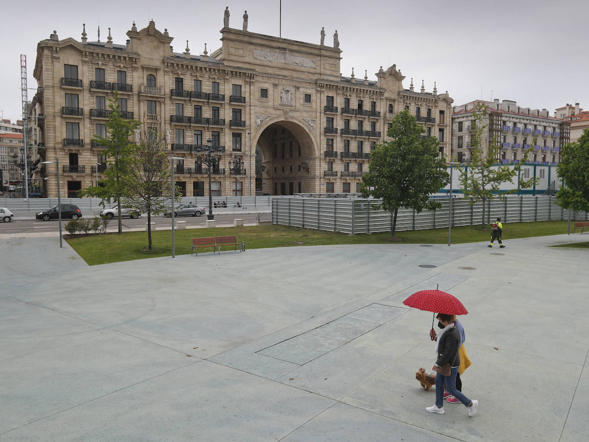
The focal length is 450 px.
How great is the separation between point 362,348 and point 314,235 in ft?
66.9

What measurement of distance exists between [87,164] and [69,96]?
348 inches

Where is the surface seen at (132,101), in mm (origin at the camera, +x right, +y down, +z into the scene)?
(-21939, -16237, 62049)

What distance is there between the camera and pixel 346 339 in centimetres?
999

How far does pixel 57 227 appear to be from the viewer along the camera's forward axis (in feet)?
124

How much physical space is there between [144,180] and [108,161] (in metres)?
9.02

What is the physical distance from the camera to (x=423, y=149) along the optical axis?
27.1 m

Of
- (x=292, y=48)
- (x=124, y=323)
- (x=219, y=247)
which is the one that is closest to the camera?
(x=124, y=323)

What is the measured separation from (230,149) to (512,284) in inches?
2313

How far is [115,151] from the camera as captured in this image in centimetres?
3165

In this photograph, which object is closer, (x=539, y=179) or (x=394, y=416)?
(x=394, y=416)

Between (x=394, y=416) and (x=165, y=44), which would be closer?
(x=394, y=416)

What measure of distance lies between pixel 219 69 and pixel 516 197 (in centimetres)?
4612

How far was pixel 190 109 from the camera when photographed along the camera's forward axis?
2611 inches

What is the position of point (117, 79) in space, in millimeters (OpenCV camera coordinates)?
(-23721, -18919, 61467)

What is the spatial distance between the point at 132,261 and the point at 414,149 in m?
16.6

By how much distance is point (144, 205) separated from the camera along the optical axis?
23.4 m

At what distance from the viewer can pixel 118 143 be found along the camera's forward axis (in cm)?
3169

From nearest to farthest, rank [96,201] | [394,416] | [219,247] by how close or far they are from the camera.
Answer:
[394,416] → [219,247] → [96,201]

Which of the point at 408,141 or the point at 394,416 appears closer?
the point at 394,416

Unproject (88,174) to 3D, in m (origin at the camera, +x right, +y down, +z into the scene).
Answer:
(-26.78, -6.05, 59.73)

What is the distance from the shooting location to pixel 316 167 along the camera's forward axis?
76495 millimetres

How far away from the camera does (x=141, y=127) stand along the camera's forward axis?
205ft
